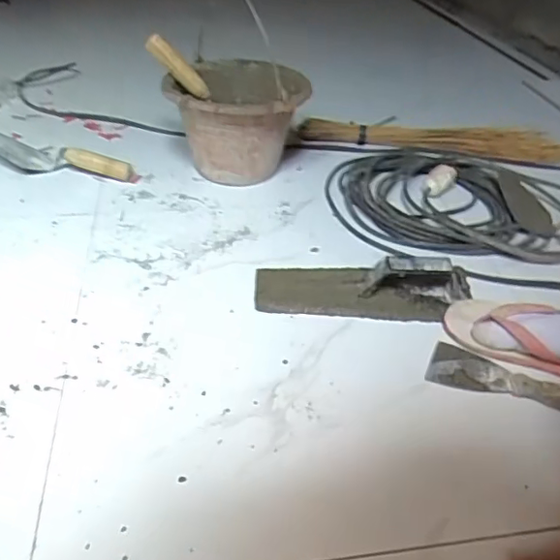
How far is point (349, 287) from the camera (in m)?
0.723
